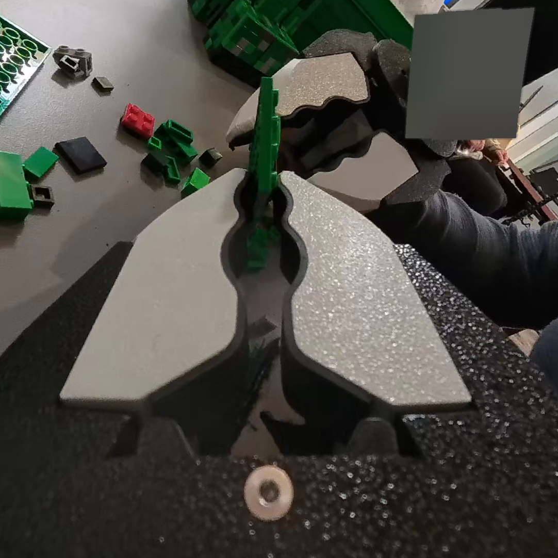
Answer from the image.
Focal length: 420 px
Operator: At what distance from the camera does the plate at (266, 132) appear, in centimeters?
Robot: Roughly 10.7 centimeters.
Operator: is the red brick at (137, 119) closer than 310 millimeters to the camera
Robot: Yes.
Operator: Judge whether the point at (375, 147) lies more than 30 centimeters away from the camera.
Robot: No.
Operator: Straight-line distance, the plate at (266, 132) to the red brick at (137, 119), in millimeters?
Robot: Roughly 122 millimeters.
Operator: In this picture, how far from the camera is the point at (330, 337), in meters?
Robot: Roughly 0.077 meters.
